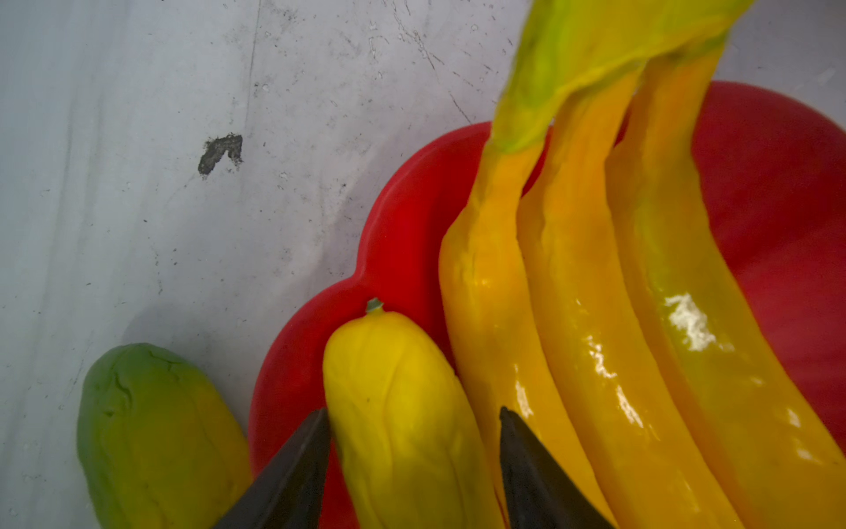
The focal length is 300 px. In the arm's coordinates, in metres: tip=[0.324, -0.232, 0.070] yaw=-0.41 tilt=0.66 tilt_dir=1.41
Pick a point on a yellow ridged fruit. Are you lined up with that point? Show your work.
Yellow ridged fruit: pixel (402, 412)
Where the gripper would land if lowered vertically: (413, 432)
Error right in the image ≈ 0.000 m
Error up in the image ≈ 0.010 m
Image right, in the arm's axes = (cos(yaw), sin(yaw)) = (cos(-0.41), sin(-0.41)) = (0.917, -0.399)
Image up, in the arm's axes = (-sin(yaw), cos(yaw)) = (0.399, 0.917)
Move = error right * image right + error up * image up = 0.000 * (0.917, -0.399) + 0.010 * (0.399, 0.917) = (0.004, 0.009) m
Goal = tip + move = (0.324, -0.232) + (0.004, 0.009) = (0.328, -0.223) m
Distance to move = sqrt(0.004^2 + 0.009^2) = 0.010 m
Lined up (within 0.02 m)? 0.010 < 0.02, so yes
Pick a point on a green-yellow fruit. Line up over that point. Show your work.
Green-yellow fruit: pixel (151, 435)
Where the gripper would land if lowered vertically: (413, 432)
Error right in the image ≈ -0.108 m
Error up in the image ≈ -0.009 m
Image right, in the arm's axes = (cos(yaw), sin(yaw)) = (cos(-0.41), sin(-0.41)) = (0.917, -0.399)
Image up, in the arm's axes = (-sin(yaw), cos(yaw)) = (0.399, 0.917)
Move = error right * image right + error up * image up = -0.108 * (0.917, -0.399) + (-0.009) * (0.399, 0.917) = (-0.103, 0.035) m
Goal = tip + move = (0.324, -0.232) + (-0.103, 0.035) = (0.221, -0.197) m
Distance to move = sqrt((-0.103)^2 + 0.035^2) = 0.109 m
Lined up to begin with (within 0.02 m)? 0.109 >= 0.02, so no
